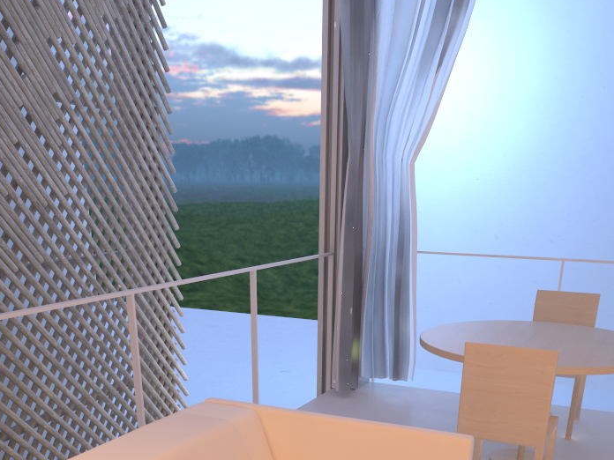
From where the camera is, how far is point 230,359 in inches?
372

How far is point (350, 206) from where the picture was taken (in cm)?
257

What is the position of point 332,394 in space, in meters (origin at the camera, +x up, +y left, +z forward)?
(-0.57, -0.09, 2.65)

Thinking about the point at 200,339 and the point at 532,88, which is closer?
the point at 532,88

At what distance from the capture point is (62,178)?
401cm

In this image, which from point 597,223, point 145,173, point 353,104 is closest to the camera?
point 353,104

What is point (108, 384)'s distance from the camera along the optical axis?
4271mm

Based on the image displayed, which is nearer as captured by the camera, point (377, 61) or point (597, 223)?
point (377, 61)

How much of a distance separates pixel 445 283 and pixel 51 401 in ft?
19.3

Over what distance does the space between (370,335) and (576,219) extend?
6.24m

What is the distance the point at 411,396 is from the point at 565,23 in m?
6.61

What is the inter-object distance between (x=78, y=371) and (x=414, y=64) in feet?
8.01

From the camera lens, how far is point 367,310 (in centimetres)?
267

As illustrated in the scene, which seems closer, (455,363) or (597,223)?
(597,223)

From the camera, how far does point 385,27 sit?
2658 mm

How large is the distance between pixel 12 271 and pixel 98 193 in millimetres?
813

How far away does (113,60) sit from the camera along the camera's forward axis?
15.2ft

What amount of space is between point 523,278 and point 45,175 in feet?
19.7

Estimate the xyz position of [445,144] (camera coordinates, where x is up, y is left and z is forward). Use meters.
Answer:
(0.86, -1.52, 8.91)

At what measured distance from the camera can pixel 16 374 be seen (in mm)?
3631

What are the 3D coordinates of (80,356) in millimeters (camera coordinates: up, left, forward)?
(-663, 1246, 4046)

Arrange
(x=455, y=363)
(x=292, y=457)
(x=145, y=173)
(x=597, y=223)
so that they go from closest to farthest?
(x=292, y=457) → (x=145, y=173) → (x=597, y=223) → (x=455, y=363)

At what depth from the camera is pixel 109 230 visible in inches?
173
